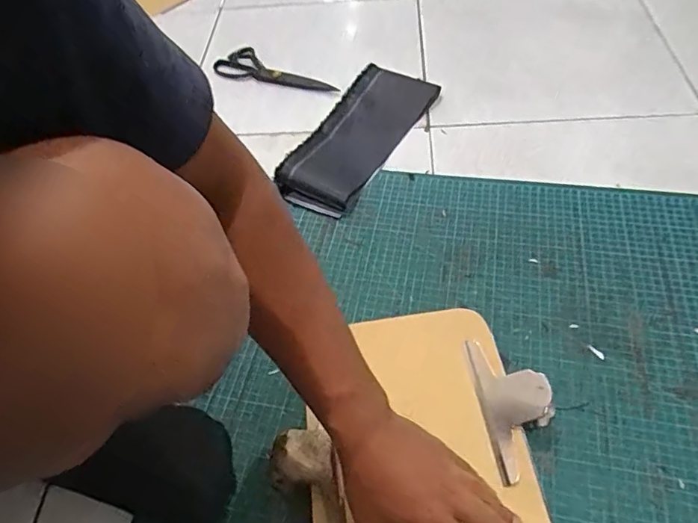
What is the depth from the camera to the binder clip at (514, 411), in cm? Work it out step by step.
Edges: (473, 341), (515, 484)
Physical size parallel to the image plane ≈ 14.4 cm
Size in the image = √((515 - 473)² + (484 - 341)²) = 149 px
Focal length ≈ 500 px
Depth = focal length × physical size / size in the image = 500 × 14.4 / 149 = 48.3 cm
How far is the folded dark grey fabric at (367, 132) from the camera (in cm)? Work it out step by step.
Edges: (403, 74), (300, 206)
Physical size parallel to the image plane ≈ 24.8 cm
Size in the image = √((403 - 300)² + (206 - 74)²) = 167 px
Depth = focal length × physical size / size in the image = 500 × 24.8 / 167 = 74.3 cm
